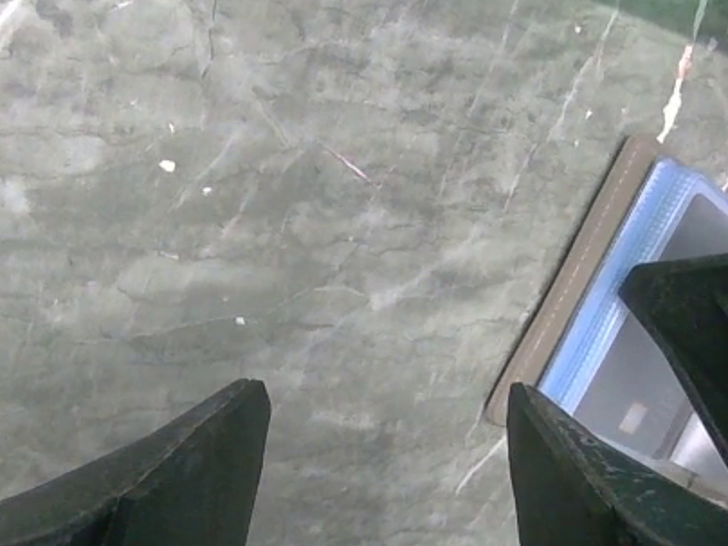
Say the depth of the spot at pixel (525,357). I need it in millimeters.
231

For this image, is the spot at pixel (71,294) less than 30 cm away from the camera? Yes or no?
Yes

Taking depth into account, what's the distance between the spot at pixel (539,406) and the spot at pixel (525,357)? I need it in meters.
0.106

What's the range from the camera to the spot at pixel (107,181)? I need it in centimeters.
17.3

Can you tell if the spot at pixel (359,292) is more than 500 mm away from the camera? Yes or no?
No

